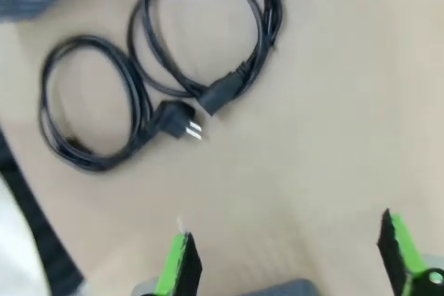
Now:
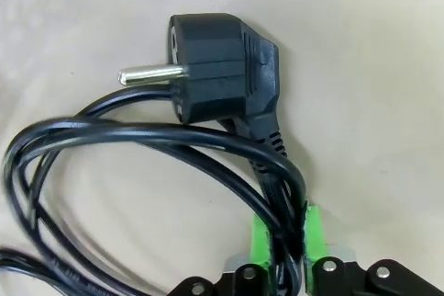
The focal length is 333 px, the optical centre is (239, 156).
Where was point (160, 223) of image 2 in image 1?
[208, 31]
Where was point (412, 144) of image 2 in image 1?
[335, 25]
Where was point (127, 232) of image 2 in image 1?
[187, 33]
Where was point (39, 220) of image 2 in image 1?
[136, 17]
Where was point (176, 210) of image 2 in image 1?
[219, 26]
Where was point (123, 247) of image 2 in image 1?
[179, 42]
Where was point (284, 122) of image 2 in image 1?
out of view
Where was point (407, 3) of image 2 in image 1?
out of view
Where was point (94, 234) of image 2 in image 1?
[165, 32]
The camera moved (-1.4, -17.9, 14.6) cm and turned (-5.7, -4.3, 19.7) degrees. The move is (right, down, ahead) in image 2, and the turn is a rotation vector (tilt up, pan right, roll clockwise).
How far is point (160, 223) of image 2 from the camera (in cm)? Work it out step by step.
Match in image 1: (208, 31)
Lens distortion: too large to triangulate
Depth: about 16.7 cm
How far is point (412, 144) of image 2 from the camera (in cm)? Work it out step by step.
Match in image 1: (335, 25)
Lens distortion: too large to triangulate
Depth: about 13.3 cm
